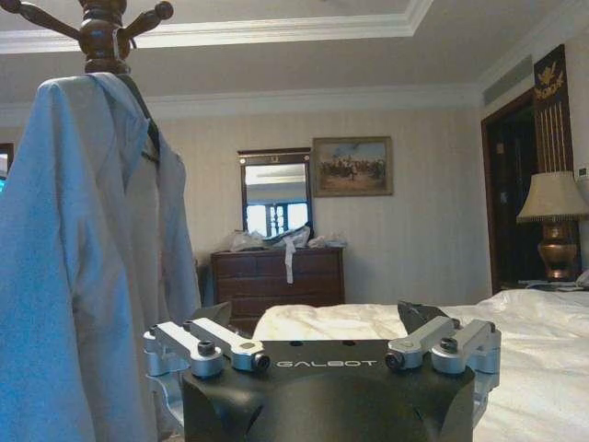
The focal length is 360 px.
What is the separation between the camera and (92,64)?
67.7 centimetres

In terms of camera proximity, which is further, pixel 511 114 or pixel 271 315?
pixel 511 114

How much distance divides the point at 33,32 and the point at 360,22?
2516 millimetres

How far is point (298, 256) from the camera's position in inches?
127.23

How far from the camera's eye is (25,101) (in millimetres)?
3702

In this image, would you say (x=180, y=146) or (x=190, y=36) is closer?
(x=190, y=36)

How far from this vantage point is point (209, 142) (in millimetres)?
3774

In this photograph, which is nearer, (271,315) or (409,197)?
(271,315)

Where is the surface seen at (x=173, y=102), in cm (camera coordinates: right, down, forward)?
(-128.7, -129.1, 378.6)

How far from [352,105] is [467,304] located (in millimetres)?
2366

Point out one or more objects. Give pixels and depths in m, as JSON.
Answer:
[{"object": "wooden coat stand", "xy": [104, 34], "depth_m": 0.672}]

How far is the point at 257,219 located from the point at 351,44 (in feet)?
5.948

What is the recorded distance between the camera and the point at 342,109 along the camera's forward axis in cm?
378.7

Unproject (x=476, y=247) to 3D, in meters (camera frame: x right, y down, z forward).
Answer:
(1.857, 0.221, 3.729)

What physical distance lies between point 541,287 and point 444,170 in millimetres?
1843

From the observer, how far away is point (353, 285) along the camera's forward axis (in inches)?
145.72

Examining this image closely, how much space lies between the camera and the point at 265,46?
2880 mm

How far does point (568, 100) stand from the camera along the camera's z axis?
2563 millimetres
